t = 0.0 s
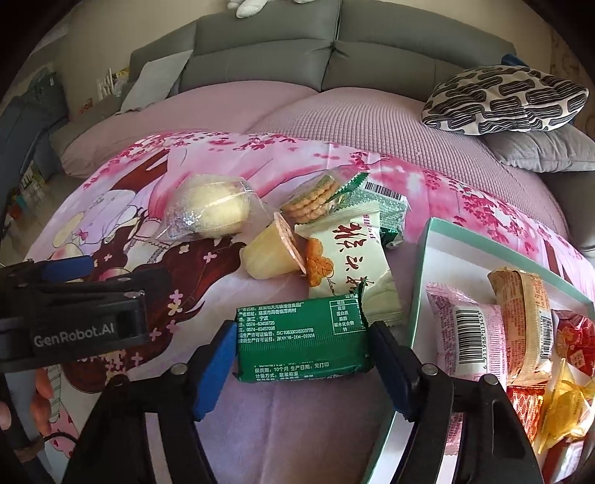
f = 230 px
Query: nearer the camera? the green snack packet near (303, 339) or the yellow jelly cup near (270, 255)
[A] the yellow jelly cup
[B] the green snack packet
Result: [B] the green snack packet
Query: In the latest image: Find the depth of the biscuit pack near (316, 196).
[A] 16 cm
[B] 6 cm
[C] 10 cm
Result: [A] 16 cm
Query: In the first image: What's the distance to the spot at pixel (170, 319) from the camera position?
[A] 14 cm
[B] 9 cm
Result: [A] 14 cm
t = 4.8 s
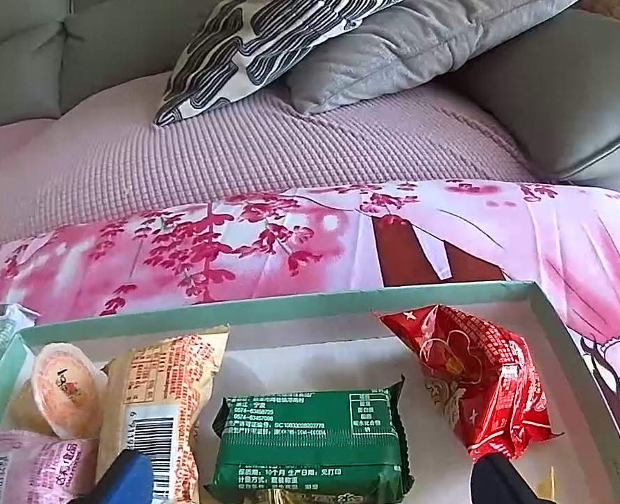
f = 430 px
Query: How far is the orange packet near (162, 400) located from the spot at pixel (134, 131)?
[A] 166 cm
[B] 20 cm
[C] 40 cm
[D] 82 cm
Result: [C] 40 cm
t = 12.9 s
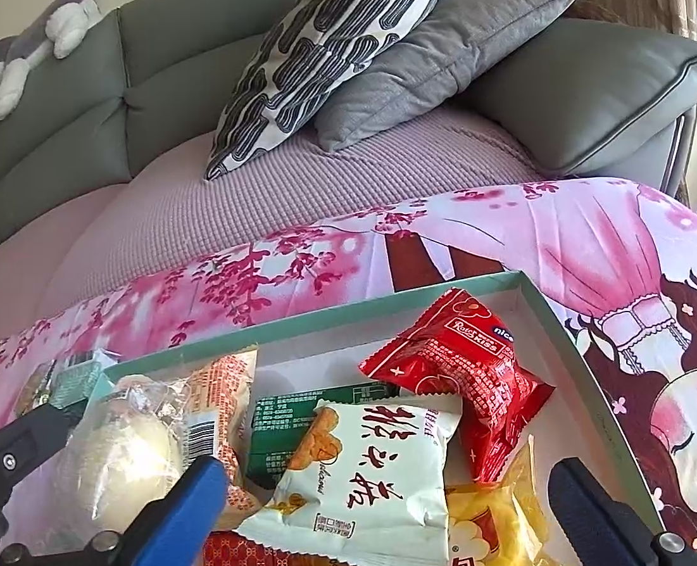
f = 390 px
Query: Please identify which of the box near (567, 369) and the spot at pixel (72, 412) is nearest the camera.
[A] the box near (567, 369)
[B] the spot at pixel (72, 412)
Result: [A] the box near (567, 369)
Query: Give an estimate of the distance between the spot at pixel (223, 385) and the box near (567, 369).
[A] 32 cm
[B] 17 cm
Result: [B] 17 cm
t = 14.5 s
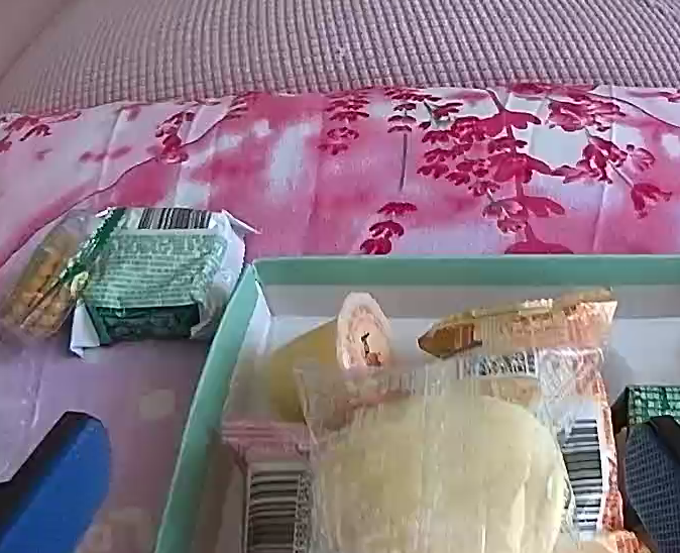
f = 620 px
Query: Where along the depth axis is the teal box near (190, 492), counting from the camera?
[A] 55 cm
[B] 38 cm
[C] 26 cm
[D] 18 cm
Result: [D] 18 cm
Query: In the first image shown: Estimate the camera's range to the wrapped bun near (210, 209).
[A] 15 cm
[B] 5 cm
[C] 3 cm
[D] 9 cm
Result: [A] 15 cm
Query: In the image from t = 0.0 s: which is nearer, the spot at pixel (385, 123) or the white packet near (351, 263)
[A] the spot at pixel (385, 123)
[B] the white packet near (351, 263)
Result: [B] the white packet near (351, 263)
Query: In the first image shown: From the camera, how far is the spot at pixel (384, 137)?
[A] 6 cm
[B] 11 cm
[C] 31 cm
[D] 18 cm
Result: [C] 31 cm
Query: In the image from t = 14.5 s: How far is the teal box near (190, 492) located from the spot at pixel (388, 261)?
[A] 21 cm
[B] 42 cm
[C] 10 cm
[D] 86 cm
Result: [C] 10 cm
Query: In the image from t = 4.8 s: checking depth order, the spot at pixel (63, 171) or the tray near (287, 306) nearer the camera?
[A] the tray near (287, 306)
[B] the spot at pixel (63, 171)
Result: [A] the tray near (287, 306)
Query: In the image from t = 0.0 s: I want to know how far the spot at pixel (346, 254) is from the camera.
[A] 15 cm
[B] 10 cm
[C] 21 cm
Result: [A] 15 cm
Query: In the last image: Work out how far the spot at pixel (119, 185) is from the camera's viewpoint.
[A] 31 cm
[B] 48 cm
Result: [A] 31 cm
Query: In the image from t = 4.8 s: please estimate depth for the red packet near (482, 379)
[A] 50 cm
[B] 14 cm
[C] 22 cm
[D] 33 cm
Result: [B] 14 cm
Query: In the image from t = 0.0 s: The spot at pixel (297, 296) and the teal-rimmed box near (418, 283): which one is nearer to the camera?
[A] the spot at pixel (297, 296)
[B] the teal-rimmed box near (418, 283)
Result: [B] the teal-rimmed box near (418, 283)
